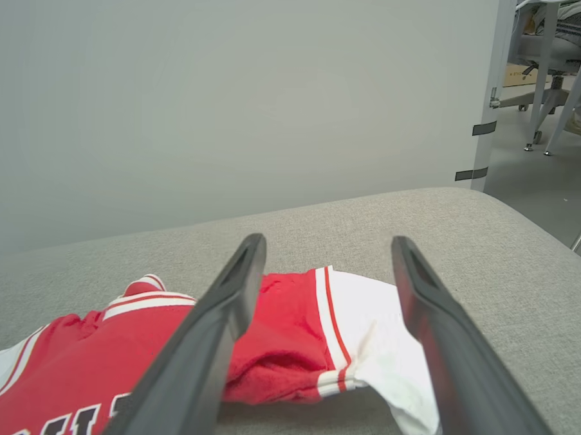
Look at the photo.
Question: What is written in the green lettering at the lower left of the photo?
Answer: The partly visible lettering there is white, not green.

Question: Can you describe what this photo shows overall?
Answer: A red and white garment with striped trim lies crumpled on a grey, speckled surface, with two dark gripper fingers reaching toward it. A plain pale panel stands behind it. Part of a chair and some metal legs can be seen at the upper right.

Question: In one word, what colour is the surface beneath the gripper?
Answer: Grey

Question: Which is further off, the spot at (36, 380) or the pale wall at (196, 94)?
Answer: The pale wall at (196, 94)

